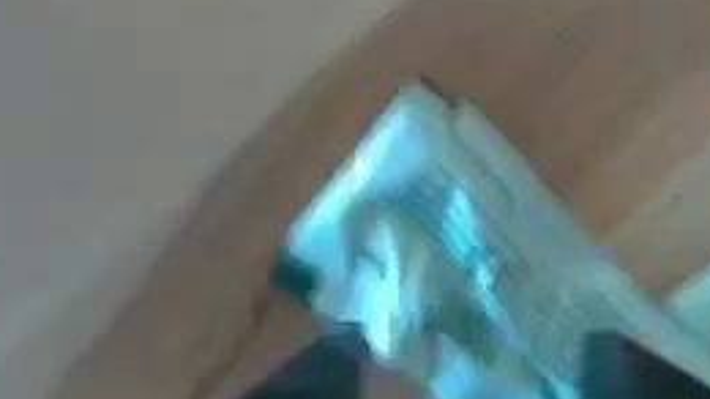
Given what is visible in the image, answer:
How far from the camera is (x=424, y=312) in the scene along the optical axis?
0.12m

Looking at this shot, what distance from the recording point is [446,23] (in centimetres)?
12.1

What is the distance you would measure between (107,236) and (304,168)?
27 millimetres

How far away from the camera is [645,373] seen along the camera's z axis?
0.09m

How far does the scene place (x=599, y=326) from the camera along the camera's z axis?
0.12 metres

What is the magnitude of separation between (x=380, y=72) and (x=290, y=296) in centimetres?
3.3

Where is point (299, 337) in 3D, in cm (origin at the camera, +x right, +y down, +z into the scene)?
(-0.8, 1.9, 12.4)

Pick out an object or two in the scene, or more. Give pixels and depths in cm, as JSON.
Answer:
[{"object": "sachet", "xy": [441, 269], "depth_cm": 11.8}]

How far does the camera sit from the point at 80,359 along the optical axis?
120mm

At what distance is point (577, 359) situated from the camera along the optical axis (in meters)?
0.12

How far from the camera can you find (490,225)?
0.12m

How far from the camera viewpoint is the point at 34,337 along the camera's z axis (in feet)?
0.39

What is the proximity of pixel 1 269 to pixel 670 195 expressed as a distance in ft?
0.31

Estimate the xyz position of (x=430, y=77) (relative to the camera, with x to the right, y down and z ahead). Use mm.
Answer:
(10, -17, 122)

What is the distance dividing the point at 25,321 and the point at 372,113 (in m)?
0.05
